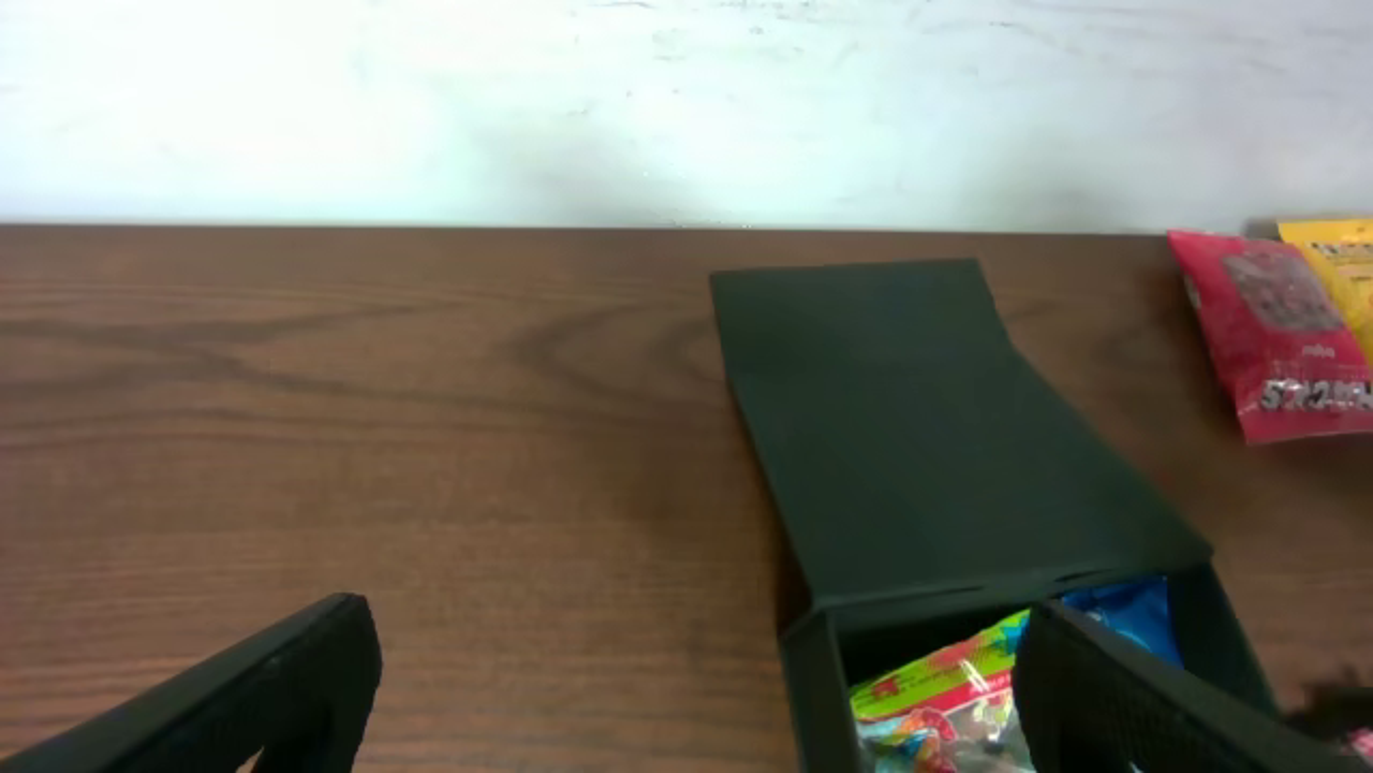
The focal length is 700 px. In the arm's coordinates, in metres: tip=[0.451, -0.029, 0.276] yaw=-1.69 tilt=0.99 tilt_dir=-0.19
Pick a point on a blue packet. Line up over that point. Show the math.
Blue packet: at (1127, 604)
Going straight down, the gripper lands at: (624, 747)
Offset right in the picture ≈ 0.248 m
Offset up in the picture ≈ 0.064 m
Picture right, in the arm's axes = (cos(yaw), sin(yaw)) = (cos(-1.69), sin(-1.69)) = (-0.119, -0.993)
Picture up, in the arm's axes = (-sin(yaw), cos(yaw)) = (0.993, -0.119)
Move = offset right * picture right + offset up * picture up = 0.248 * (-0.119, -0.993) + 0.064 * (0.993, -0.119) = (0.034, -0.254) m
Target = tip + move = (0.451, -0.029) + (0.034, -0.254) = (0.485, -0.283) m
Length of the move = sqrt(0.034^2 + (-0.254)^2) = 0.256 m
Lined up before moving (within 0.02 m)? 0.256 >= 0.02, so no
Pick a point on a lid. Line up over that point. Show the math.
Lid: at (951, 484)
Going straight down, the gripper lands at: (624, 747)
Offset right in the picture ≈ 0.162 m
Offset up in the picture ≈ 0.121 m
Picture right, in the arm's axes = (cos(yaw), sin(yaw)) = (cos(-1.69), sin(-1.69)) = (-0.119, -0.993)
Picture up, in the arm's axes = (-sin(yaw), cos(yaw)) = (0.993, -0.119)
Move = offset right * picture right + offset up * picture up = 0.162 * (-0.119, -0.993) + 0.121 * (0.993, -0.119) = (0.101, -0.175) m
Target = tip + move = (0.451, -0.029) + (0.101, -0.175) = (0.552, -0.204) m
Length of the move = sqrt(0.101^2 + (-0.175)^2) = 0.202 m
Lined up before moving (within 0.02 m)? 0.202 >= 0.02, so no
